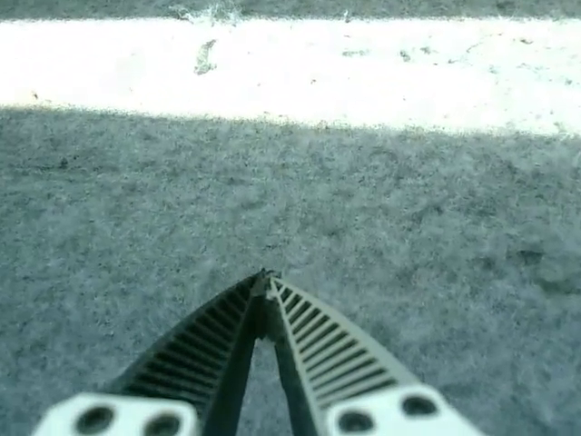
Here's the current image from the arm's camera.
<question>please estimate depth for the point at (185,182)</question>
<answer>21.3 centimeters.</answer>
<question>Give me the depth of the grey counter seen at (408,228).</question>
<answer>19.8 centimeters.</answer>
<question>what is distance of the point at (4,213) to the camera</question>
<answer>21.1 centimeters.</answer>
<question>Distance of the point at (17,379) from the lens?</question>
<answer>17.8 centimeters.</answer>
